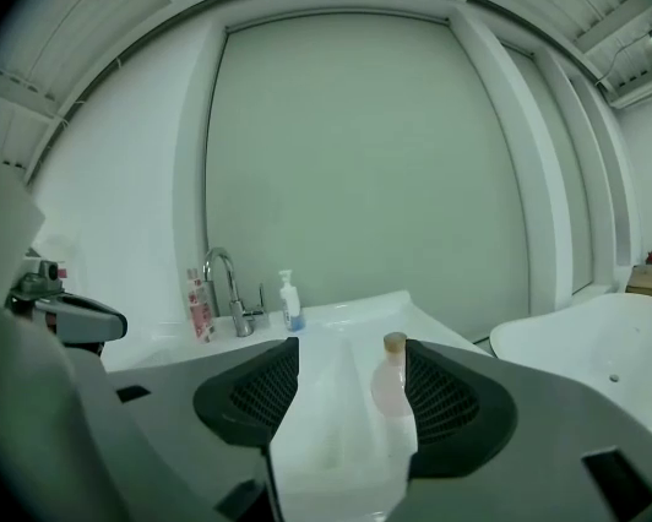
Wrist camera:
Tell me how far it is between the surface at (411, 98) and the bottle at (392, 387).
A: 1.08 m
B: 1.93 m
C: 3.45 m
A
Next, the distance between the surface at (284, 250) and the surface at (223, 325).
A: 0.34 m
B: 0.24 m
A
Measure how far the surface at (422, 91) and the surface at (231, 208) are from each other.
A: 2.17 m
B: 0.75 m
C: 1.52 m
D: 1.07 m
D
